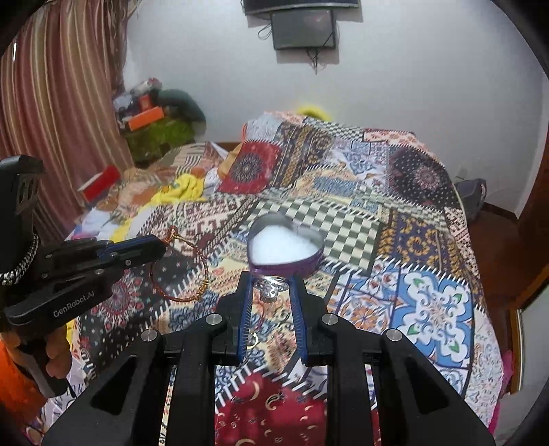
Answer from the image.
[request] I need the actual distance from pixel [93, 169] to pixel [390, 182], not the on-screen one. A rough figure will do. Use a full sentence.
[reply] The 3D distance between pixel [93, 169] and pixel [390, 182] comes to 200 centimetres.
[request] Is pixel [425, 220] less than 20 centimetres from the camera? (yes/no)
[reply] No
[request] Give the depth of pixel [93, 169] relative to the camera. A rough figure will do. Use a full sentence.
[reply] Pixel [93, 169] appears at a camera distance of 129 centimetres.
[request] More than 3 centimetres between the camera and pixel [312, 331]? (yes/no)
[reply] Yes
[request] which one closer to camera, pixel [118, 333] or pixel [317, 222]? Use a full sentence.
[reply] Depth-wise, of pixel [118, 333] and pixel [317, 222], the nearer is pixel [118, 333].
[request] I want to know how far pixel [443, 184] is from the camera. A rough figure will do. Use a full sentence.
[reply] The depth of pixel [443, 184] is 47 centimetres.
[request] Tell me how far into the scene pixel [390, 182] sits, measured from the camera. A rough figure will do. Use a full sentence.
[reply] The image puts pixel [390, 182] at a depth of 53 centimetres.
[request] How long would a straight line from pixel [118, 333] to pixel [443, 184] be? A rough figure will do. Use a full sentence.
[reply] Going straight from pixel [118, 333] to pixel [443, 184] covers 81 centimetres.
